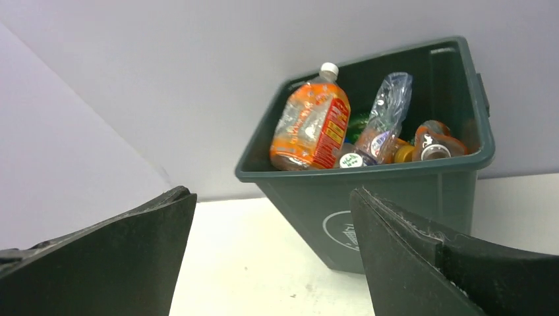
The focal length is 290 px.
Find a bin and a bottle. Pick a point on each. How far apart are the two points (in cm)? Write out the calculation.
Bin: pixel (430, 187), depth ≈ 31.2 cm
Bottle: pixel (309, 134), depth ≈ 43.2 cm
Offset in the image plane ≈ 13.7 cm
Depth offset = 43.2 - 31.2 = 12.0 cm
Total distance = sqrt(offset in the image plane^2 + depth offset^2) = sqrt(13.7^2 + 12.0^2) = 18.2 cm
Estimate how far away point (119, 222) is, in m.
0.092
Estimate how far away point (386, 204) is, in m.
0.114
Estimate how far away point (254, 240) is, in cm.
77.1
